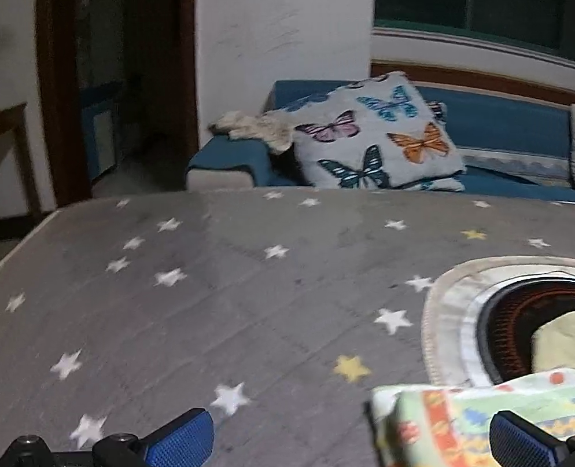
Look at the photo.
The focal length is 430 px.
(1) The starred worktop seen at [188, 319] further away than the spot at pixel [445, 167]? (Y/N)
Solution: N
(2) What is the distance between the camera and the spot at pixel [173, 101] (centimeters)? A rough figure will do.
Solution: 371 centimeters
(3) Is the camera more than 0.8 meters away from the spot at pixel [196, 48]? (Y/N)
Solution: Y
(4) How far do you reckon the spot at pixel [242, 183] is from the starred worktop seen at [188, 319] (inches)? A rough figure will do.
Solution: 36 inches
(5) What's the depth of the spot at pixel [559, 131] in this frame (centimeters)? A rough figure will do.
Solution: 173 centimeters
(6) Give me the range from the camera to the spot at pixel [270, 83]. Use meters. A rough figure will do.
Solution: 1.93 meters
